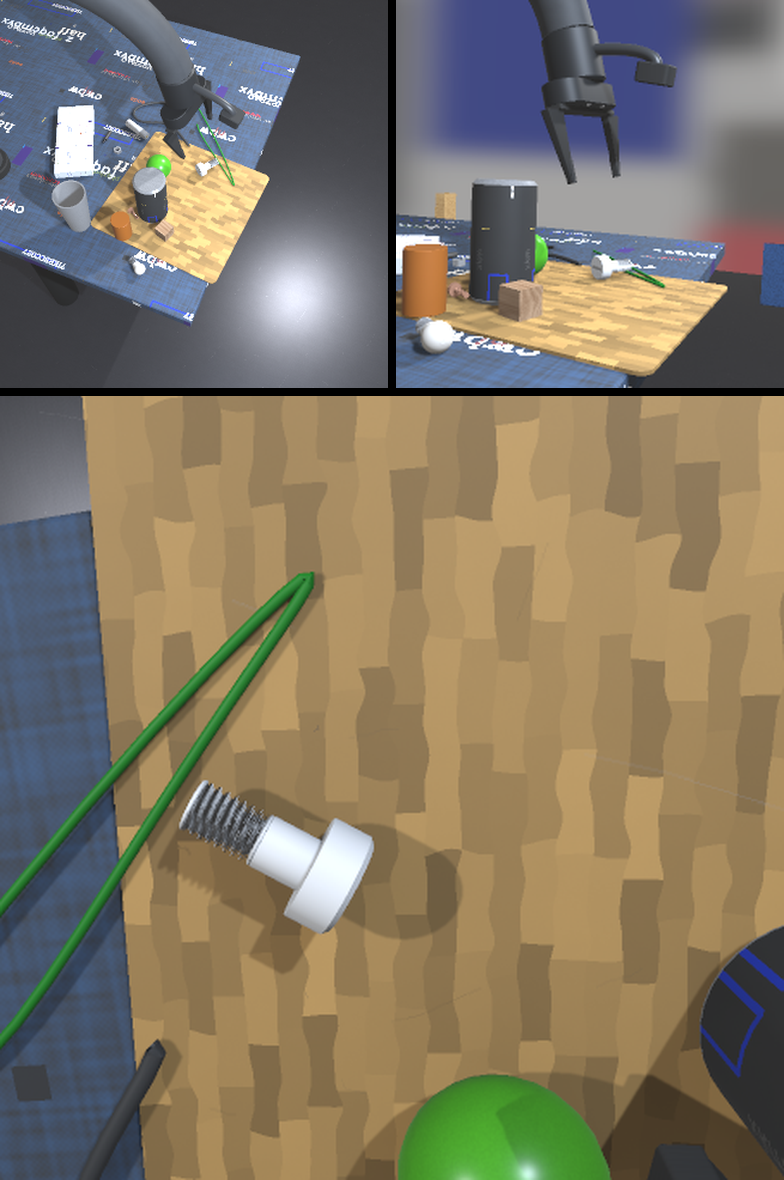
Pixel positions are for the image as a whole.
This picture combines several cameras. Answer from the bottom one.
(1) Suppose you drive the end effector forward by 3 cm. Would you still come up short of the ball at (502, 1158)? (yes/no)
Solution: Yes.
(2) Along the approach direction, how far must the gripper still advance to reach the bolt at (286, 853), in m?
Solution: 0.104 m.
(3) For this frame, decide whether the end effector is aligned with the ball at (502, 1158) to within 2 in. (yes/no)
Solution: No.
